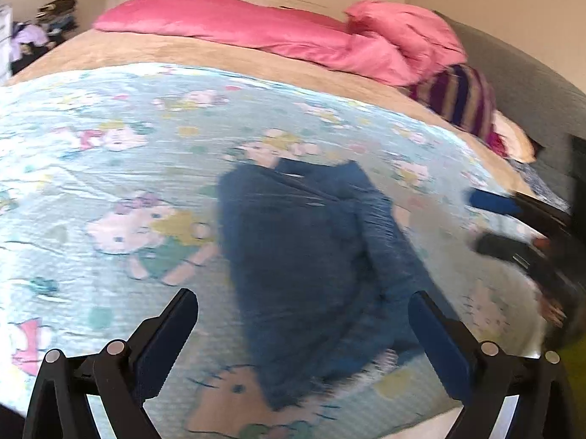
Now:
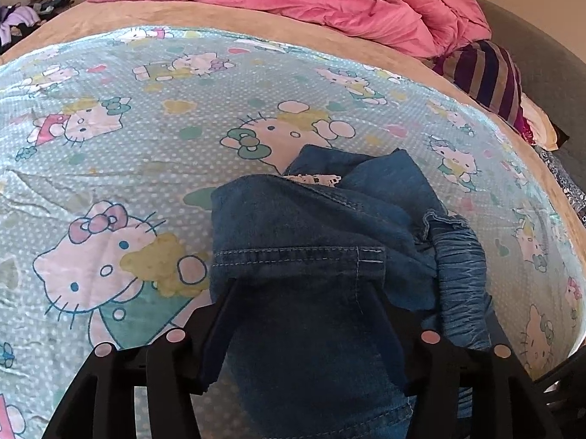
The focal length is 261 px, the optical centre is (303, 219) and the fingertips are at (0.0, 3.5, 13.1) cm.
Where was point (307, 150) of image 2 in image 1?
[280, 162]
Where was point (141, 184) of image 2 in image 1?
[166, 181]
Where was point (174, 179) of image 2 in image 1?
[190, 179]
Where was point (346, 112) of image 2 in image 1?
[315, 136]
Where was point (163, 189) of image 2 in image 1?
[182, 184]
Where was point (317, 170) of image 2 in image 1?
[286, 173]
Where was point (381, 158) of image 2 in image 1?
[334, 167]
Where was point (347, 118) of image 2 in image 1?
[316, 140]
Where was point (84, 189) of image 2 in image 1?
[123, 182]
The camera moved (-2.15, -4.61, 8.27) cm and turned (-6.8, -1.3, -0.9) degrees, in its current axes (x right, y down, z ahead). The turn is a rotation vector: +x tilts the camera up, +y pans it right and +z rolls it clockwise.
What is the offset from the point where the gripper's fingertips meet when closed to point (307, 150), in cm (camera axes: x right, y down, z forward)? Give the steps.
Match in image 1: (280, 162)
Lens distortion: small
Without the rotation = (280, 162) rotated by (6.8, 1.3, 0.9) degrees = (286, 128)
Shift in y = 128 - 150 = -22 px
Pixels from centre = 128 - 219 = -91 px
Depth = (focal length * move down - pixels from centre * move ahead) / shift = (261 * (-4.61) - (-91) * 8.27) / (-22) = (-1203.21 - (-752.57)) / (-22) = -450.64 / (-22) = 20.5 cm
Right of the camera = (x - centre x) * depth / focal length = (307 - 303) * 20.5 / 261 = 0.3 cm
Down from the camera = (y - centre y) * depth / focal length = (150 - 219) * 20.5 / 261 = -5.4 cm
Offset = (right, down, depth) - fingertips = (0.3, -5.4, 20.5) - (0.0, 3.5, 13.1) = (0.3, -8.9, 7.4) cm
Would closing now pinch that exact spot? no
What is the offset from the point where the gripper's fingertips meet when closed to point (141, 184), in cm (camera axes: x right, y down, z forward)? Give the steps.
Match in image 1: (166, 181)
Lens distortion: large, but it has little effect on this depth
Without the rotation = (166, 181) rotated by (6.8, 1.3, 0.9) degrees = (171, 147)
Shift in y = 147 - 184 = -37 px
Pixels from centre = 147 - 219 = -72 px
Depth = (focal length * move down - pixels from centre * move ahead) / shift = (261 * (-4.61) - (-72) * 8.27) / (-37) = (-1203.21 - (-595.44)) / (-37) = -607.77 / (-37) = 16.4 cm
Right of the camera: about -11.9 cm
Down from the camera: about -2.6 cm
Offset = (right, down, depth) - fingertips = (-11.9, -2.6, 16.4) - (0.0, 3.5, 13.1) = (-11.9, -6.1, 3.3) cm
Would closing now pinch that exact spot? no
